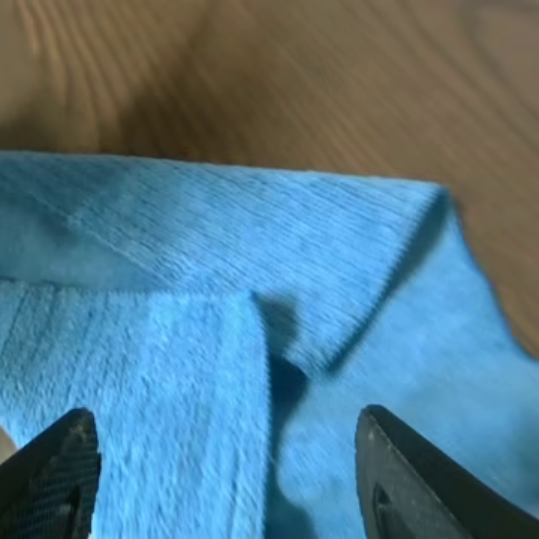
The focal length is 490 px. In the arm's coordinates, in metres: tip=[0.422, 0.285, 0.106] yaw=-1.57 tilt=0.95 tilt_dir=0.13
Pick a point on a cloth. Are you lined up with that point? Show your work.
Cloth: at (222, 304)
Going straight down, the gripper lands at: (265, 486)
Gap right in the image ~ -0.018 m
Gap up in the image ~ 0.077 m
Image right, in the arm's axes = (cos(yaw), sin(yaw)) = (cos(-1.57), sin(-1.57)) = (0.001, -1.000)
Image up, in the arm's axes = (-sin(yaw), cos(yaw)) = (1.000, 0.001)
Move = gap right * image right + gap up * image up = -0.018 * (0.001, -1.000) + 0.077 * (1.000, 0.001) = (0.077, 0.018) m
Target = tip + move = (0.422, 0.285) + (0.077, 0.018) = (0.499, 0.303) m
Distance to move = sqrt(0.077**2 + 0.018**2) = 0.079 m
Lined up (within 0.02 m)? 0.079 >= 0.02, so no
